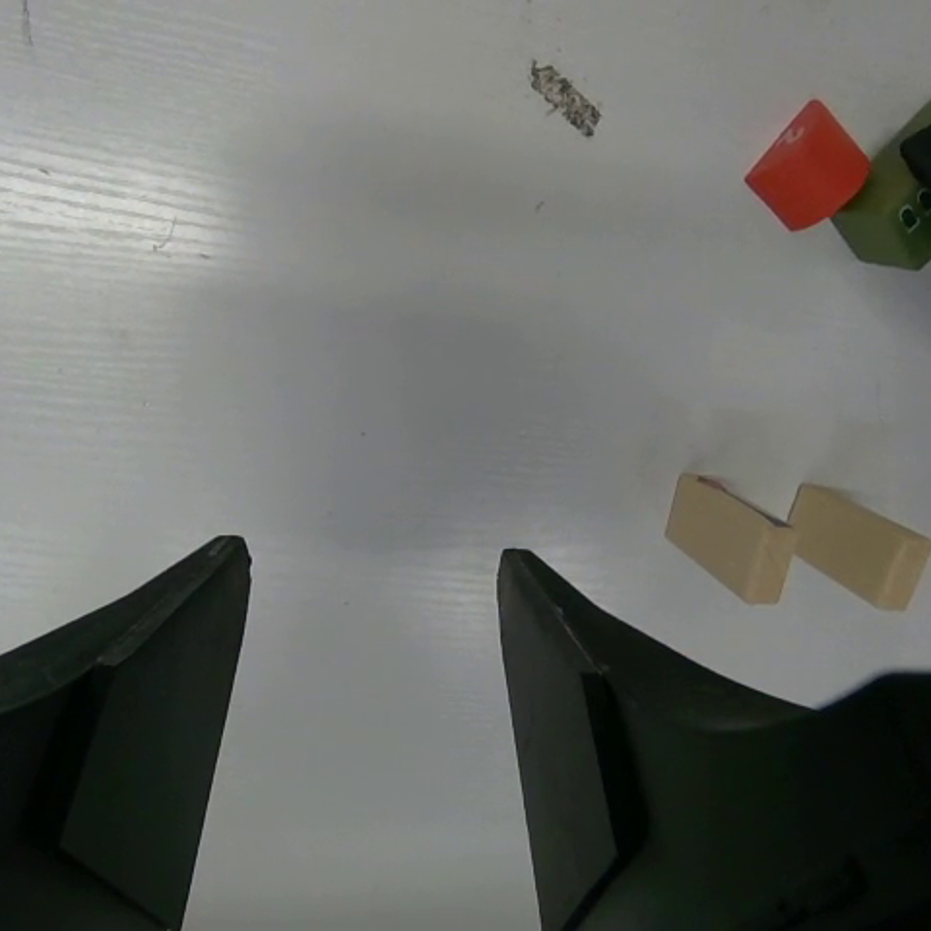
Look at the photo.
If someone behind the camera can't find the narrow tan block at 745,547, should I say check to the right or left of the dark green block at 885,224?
Left
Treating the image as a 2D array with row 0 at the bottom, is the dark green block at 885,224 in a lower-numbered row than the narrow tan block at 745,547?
No
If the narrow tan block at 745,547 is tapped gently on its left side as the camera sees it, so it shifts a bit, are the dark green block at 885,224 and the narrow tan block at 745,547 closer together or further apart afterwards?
Closer together
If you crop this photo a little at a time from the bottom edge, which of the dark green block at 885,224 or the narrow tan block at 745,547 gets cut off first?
The narrow tan block
